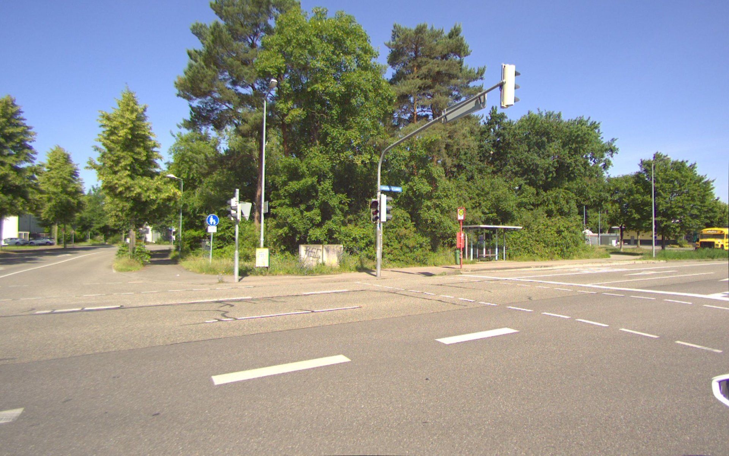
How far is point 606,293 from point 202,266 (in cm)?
1765

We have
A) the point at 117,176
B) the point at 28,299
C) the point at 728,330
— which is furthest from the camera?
the point at 117,176

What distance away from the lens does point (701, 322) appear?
6.33 m

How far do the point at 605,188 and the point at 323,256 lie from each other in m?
42.2

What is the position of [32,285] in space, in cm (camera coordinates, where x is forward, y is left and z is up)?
(1220, 1094, -172)

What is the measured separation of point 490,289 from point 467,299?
2098 millimetres

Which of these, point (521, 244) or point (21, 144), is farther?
point (21, 144)

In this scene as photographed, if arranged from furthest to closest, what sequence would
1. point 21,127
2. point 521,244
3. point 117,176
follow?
point 21,127 → point 521,244 → point 117,176

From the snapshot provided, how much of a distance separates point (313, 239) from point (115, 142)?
1469cm

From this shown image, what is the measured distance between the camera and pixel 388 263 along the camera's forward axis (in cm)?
2106

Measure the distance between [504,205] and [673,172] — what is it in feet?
62.6

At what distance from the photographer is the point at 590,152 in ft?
119

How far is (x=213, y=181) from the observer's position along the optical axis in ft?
92.3

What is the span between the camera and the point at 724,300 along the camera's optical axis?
8454 mm

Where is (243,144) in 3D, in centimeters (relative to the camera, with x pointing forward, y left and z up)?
(3354, 1110, 739)

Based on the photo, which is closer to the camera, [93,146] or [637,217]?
[93,146]

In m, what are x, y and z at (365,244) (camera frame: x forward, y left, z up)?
(22.43, 0.09, -0.82)

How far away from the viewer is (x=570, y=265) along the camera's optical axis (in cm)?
2093

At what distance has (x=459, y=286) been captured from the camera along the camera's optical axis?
1107 cm

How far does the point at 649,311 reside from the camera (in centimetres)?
701

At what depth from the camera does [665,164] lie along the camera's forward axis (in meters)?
37.4

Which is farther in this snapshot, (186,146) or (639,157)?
(639,157)

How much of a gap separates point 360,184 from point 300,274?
12186mm
